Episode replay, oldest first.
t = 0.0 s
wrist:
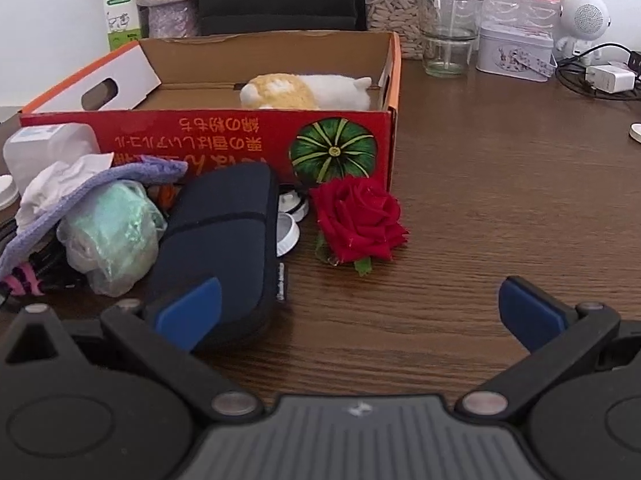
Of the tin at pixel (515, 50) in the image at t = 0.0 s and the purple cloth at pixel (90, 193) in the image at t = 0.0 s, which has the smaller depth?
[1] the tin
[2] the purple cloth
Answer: 2
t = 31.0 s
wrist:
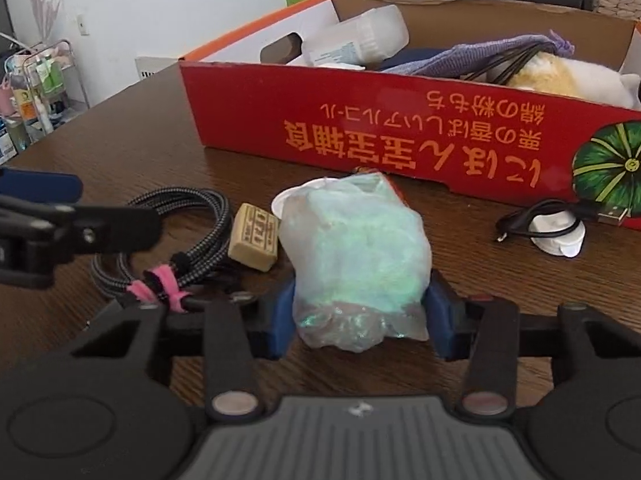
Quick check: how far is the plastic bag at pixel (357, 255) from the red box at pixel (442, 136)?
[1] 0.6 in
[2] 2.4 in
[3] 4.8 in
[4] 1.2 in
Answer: 3
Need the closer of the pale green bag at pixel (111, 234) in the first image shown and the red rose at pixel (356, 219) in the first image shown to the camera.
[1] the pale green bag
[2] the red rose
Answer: 1
